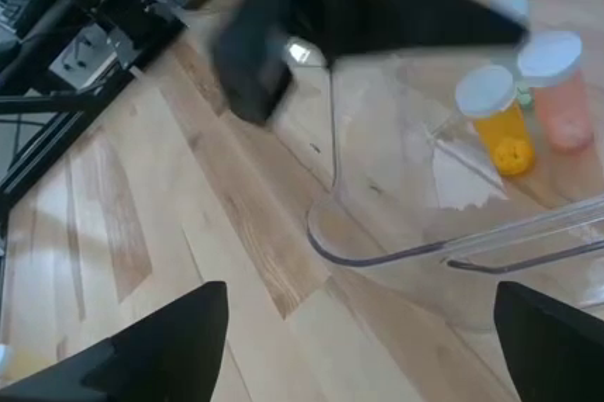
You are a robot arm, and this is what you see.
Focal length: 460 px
**Question:** Quick check: how far is the small orange medicine bottle located at (486, 89) from the cap located at (2, 354)? A rough figure will do. Write numbers in words.
**Answer:** forty-one centimetres

**Question:** Need depth of the cap located at (2, 354) from the camera. A rough figure will do. Write numbers in words.
**Answer:** thirty-seven centimetres

**Question:** Measure the width of the small orange medicine bottle located at (486, 89) from the image. A rough figure will do. Write numbers in words.
**Answer:** two centimetres

